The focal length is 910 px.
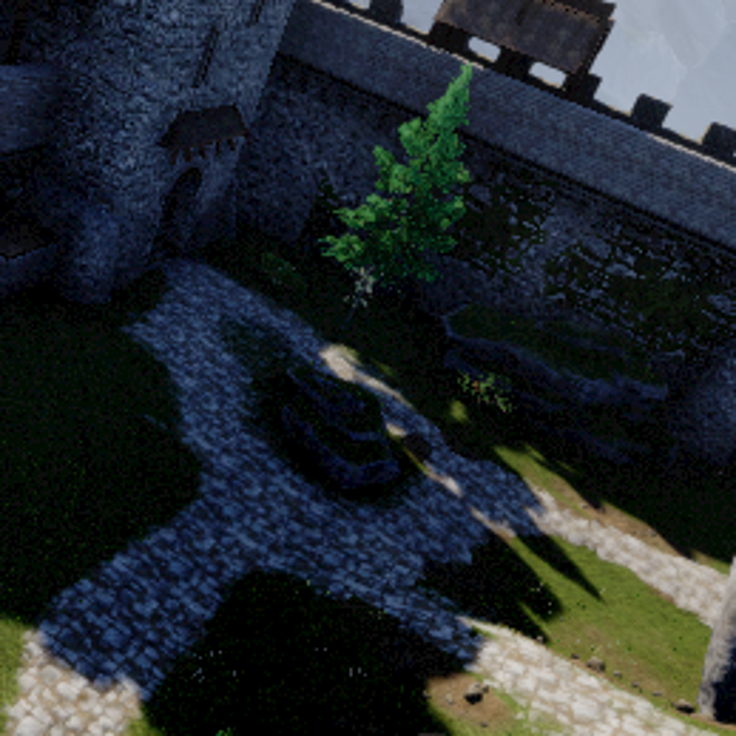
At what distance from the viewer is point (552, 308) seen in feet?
135

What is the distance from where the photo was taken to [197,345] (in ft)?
99.9

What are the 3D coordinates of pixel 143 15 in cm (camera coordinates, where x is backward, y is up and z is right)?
(-2698, 1108, -701)

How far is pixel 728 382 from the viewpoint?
128 feet

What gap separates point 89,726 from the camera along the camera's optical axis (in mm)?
16601

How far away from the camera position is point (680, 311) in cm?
3963

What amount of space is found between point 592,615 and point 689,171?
18.7m

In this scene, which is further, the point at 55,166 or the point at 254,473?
the point at 55,166

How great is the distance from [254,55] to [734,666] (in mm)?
25060

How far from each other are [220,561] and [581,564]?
1206 centimetres

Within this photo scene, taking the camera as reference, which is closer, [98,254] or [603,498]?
[98,254]

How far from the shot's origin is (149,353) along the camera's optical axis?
28.5m

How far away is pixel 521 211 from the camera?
3998cm

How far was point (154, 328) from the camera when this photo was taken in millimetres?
30113

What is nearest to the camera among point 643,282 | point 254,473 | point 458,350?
point 254,473

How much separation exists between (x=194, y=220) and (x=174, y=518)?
17213 mm

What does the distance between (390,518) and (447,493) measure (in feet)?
11.5

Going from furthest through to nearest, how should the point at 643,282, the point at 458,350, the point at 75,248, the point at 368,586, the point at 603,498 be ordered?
1. the point at 643,282
2. the point at 458,350
3. the point at 603,498
4. the point at 75,248
5. the point at 368,586

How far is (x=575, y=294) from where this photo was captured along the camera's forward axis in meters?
40.5

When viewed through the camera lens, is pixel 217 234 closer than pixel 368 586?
No

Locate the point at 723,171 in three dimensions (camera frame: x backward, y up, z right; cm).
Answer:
(-3698, 751, 1277)

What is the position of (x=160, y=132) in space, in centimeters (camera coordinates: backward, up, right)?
(-2995, 815, -713)

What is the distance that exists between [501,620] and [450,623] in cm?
319
